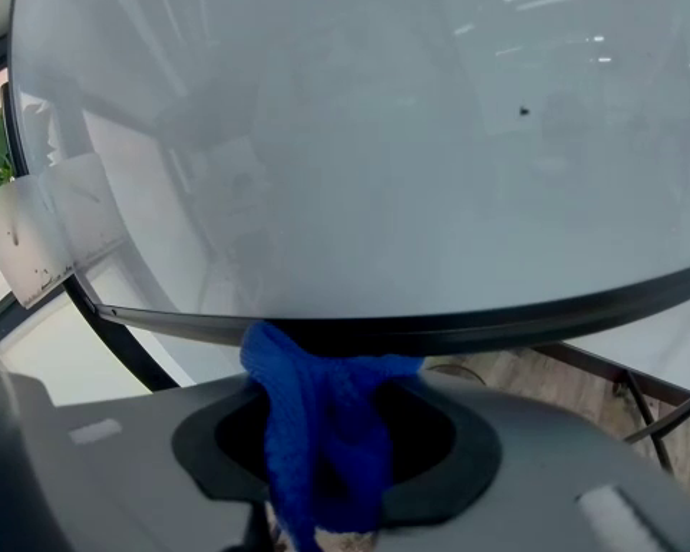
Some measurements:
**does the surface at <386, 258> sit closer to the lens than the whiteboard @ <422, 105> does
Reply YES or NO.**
NO.

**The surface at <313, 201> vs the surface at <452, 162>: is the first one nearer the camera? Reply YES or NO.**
NO.

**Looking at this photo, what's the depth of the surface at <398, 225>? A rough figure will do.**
8 centimeters.

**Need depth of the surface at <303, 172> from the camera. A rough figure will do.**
8 centimeters.

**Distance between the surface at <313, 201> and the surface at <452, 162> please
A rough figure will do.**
5 centimeters.

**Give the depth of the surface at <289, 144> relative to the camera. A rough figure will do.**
7 centimeters.

